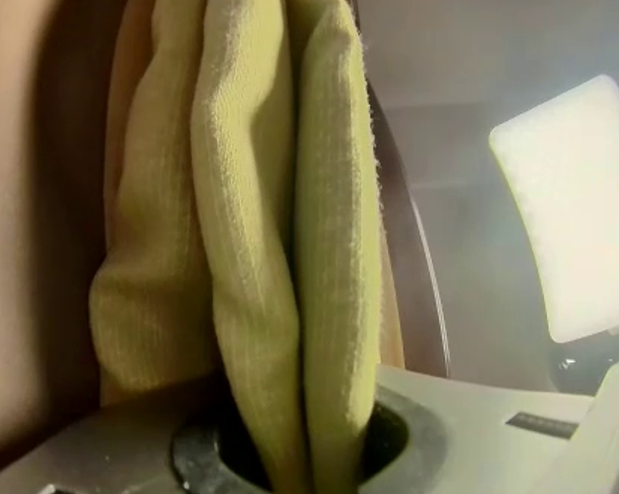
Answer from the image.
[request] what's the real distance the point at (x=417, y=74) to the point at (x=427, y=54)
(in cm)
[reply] 13.2 cm or so.
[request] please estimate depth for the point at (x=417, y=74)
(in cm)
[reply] Estimated at 107.0 cm.
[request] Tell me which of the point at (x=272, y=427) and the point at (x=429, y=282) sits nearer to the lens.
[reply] The point at (x=272, y=427) is closest.
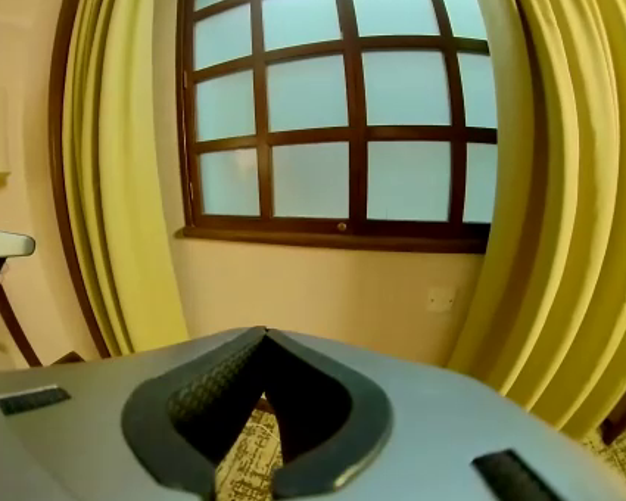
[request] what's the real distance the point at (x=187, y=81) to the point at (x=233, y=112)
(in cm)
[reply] 23.5 cm or so.
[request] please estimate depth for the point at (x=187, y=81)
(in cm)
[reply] Estimated at 54.9 cm.
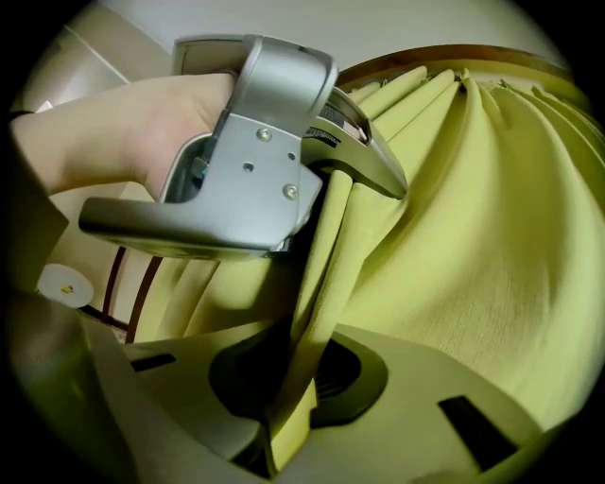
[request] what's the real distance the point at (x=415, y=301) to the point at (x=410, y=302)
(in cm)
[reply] 0.6 cm or so.
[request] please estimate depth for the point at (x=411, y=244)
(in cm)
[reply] Estimated at 12.5 cm.
